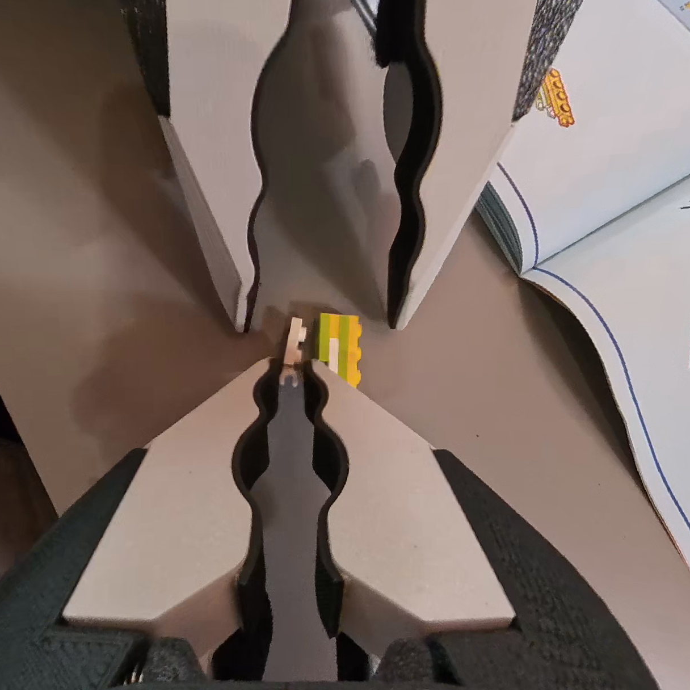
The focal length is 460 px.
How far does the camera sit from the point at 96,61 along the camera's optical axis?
0.16m

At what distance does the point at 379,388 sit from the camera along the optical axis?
162 millimetres

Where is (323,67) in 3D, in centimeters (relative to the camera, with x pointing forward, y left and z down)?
(18.2, 1.0, -9.8)

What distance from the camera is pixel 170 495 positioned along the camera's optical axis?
78mm

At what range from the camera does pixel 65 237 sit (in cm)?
14.6

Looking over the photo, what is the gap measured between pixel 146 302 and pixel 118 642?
0.12m

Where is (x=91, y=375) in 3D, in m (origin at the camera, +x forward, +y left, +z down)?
(0.139, 0.083, 0.011)

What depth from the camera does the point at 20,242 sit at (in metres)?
0.14

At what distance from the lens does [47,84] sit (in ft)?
0.51

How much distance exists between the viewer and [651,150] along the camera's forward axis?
0.20 metres

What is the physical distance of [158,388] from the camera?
0.470 feet

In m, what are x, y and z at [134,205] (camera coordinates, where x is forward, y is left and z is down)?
(0.154, 0.073, -0.045)

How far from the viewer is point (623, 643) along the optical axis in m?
0.06
